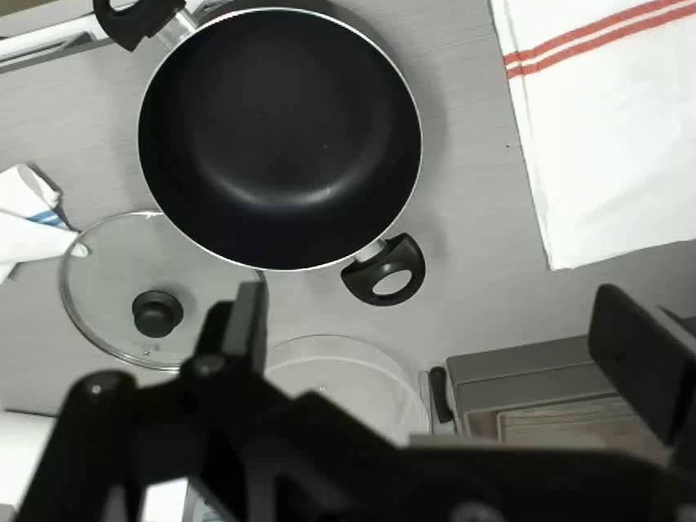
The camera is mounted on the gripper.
- What's the grasp width for the pot handle near (402, 257) (metres)? Roughly is fine. Return JSON.
- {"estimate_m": 0.08}
- For the log: distance between the lid near (145, 283) and the white cloth near (629, 19) (metres)? Roughly is fine. Return JSON.
- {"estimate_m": 0.58}
- Say which is more distant from the camera: the white cloth near (629, 19) or the lid near (145, 283). Return JSON.
- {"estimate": "lid"}
- How far does the camera sit from the pot handle near (402, 257) (metres)? Roughly is fine. Return JSON.
- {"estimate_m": 0.56}
